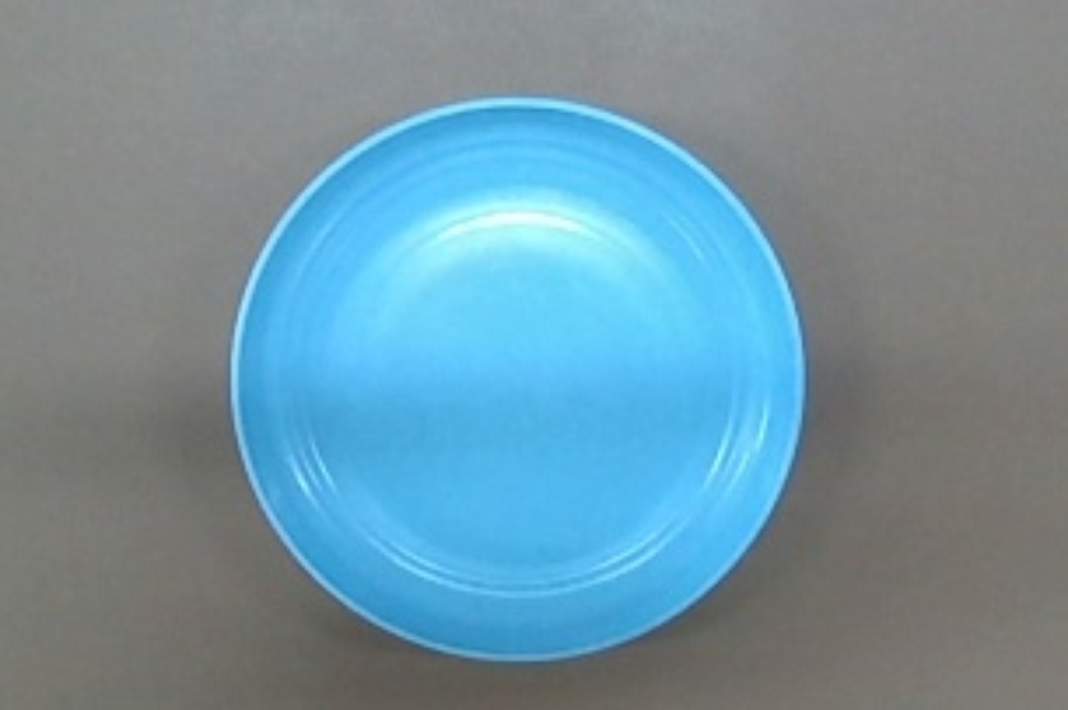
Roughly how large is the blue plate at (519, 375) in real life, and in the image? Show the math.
Physical span ≈ 19.8 cm
Edge pixels: (229, 379), (807, 379)
Span in the image = 807 - 229 = 578 px
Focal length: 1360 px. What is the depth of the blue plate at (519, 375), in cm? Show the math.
Depth = focal length * physical span / span in the image = 1360 * 19.8 / 578 = 46.6 cm
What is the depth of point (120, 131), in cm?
46.2
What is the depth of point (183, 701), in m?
0.508
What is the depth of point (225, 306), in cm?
47.7
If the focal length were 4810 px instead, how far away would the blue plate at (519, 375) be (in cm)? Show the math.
Depth = focal length * physical span / span in the image = 4810 * 19.8 / 578 = 164.8 cm
